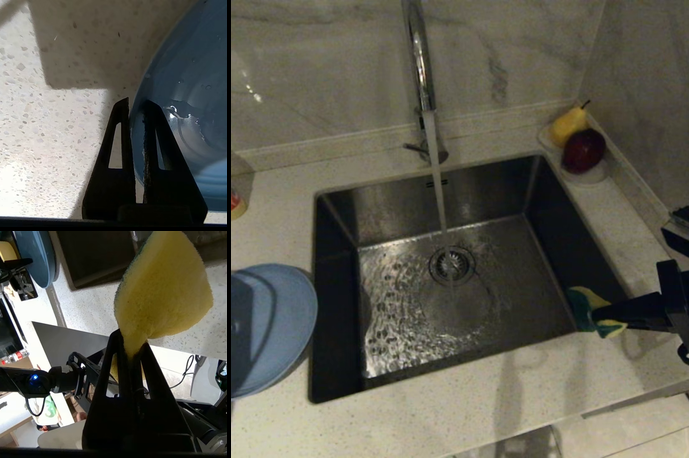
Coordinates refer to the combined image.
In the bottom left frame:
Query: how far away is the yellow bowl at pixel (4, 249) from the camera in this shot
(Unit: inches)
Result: Estimated at 26.5 inches.
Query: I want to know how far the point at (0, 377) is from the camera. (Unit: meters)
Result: Somewhere near 0.509 meters.
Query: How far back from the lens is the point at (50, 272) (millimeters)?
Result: 483 millimeters or so.
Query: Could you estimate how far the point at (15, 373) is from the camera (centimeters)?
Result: Somewhere near 53.2 centimeters.
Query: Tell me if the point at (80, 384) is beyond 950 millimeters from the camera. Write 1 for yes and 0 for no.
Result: 0
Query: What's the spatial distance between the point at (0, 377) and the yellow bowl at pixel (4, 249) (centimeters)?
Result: About 44.6 centimeters.
